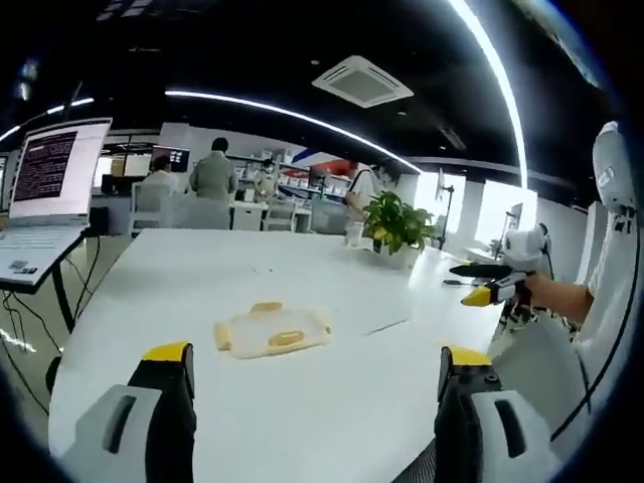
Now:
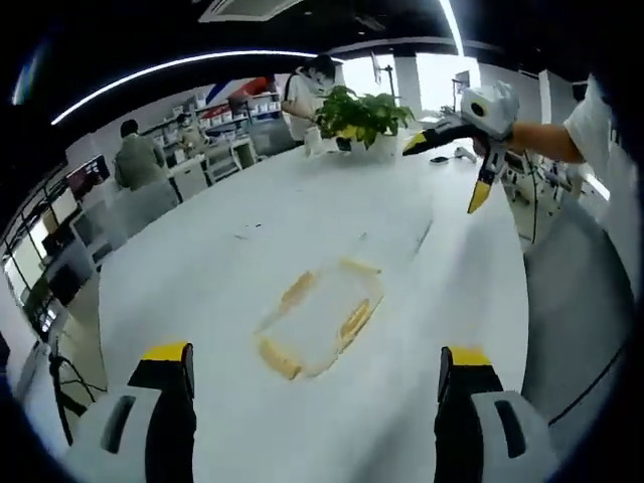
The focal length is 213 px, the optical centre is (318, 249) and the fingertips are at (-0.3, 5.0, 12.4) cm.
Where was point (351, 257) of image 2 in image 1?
[317, 312]
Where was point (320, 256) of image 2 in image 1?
[297, 303]
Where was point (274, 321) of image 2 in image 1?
[237, 319]
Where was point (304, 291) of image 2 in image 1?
[269, 313]
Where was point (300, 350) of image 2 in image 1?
[238, 339]
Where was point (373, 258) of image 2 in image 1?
[333, 322]
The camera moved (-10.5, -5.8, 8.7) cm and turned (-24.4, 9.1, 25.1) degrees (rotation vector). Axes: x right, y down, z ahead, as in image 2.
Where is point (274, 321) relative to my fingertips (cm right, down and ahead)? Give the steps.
Same point in image 1: (237, 319)
Lens distortion: too large to triangulate
Estimated depth ≈ 28.1 cm
Right of the camera ≈ -6.2 cm
Down from the camera ≈ 10.1 cm
Offset = (right, down, depth) − fingertips = (-6.2, 10.1, 28.1) − (-0.3, 5.0, 12.4) = (-5.9, 5.1, 15.7) cm
Between the fingers? no
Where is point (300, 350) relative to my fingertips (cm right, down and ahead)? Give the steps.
Same point in image 1: (238, 339)
Lens distortion: too large to triangulate
Estimated depth ≈ 24.0 cm
Right of the camera ≈ -2.2 cm
Down from the camera ≈ 12.5 cm
Offset = (right, down, depth) − fingertips = (-2.2, 12.5, 24.0) − (-0.3, 5.0, 12.4) = (-1.9, 7.5, 11.6) cm
Between the fingers? no
